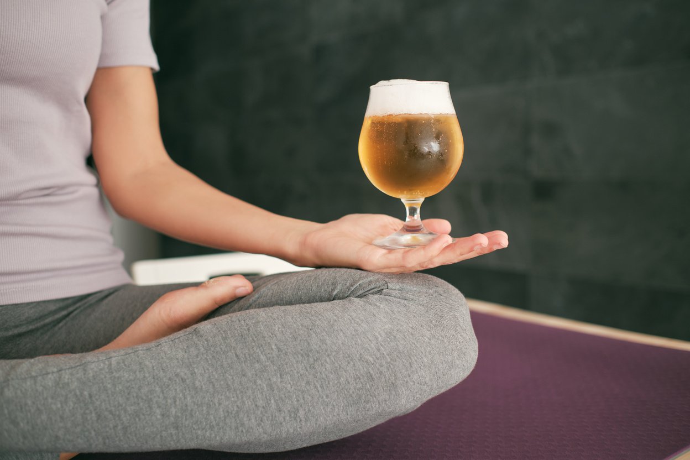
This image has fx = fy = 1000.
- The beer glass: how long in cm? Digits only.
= 15.0
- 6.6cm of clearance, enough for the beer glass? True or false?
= false
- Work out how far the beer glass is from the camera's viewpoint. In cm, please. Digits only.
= 88.1
